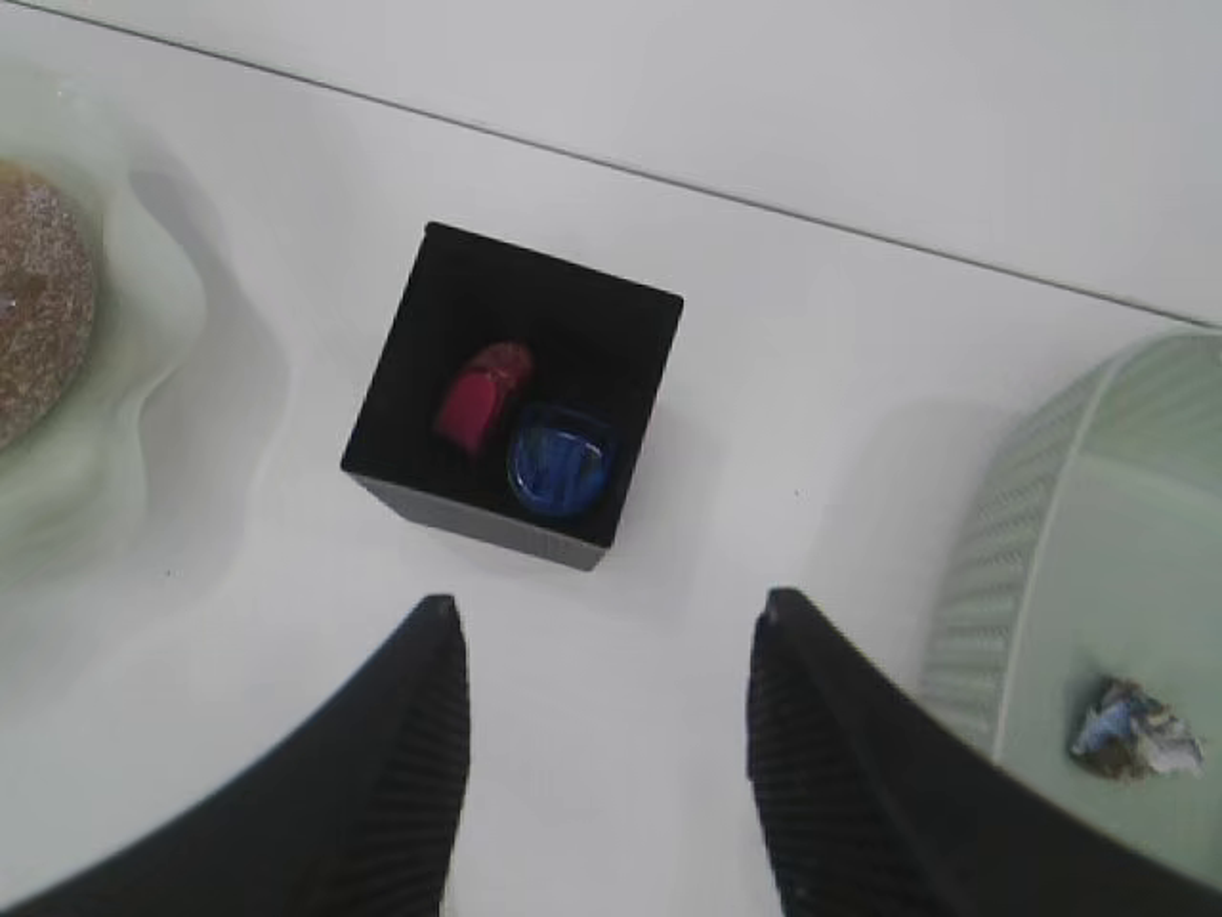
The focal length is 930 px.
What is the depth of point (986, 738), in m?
0.244
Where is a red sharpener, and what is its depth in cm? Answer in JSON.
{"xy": [480, 400], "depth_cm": 28.3}
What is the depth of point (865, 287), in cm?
36.1
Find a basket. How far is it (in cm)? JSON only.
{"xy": [1032, 554], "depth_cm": 25.1}
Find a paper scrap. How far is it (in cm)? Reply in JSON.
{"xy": [1135, 726], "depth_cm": 31.1}
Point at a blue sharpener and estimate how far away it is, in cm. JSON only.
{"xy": [560, 463], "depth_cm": 31.5}
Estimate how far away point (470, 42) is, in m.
0.371
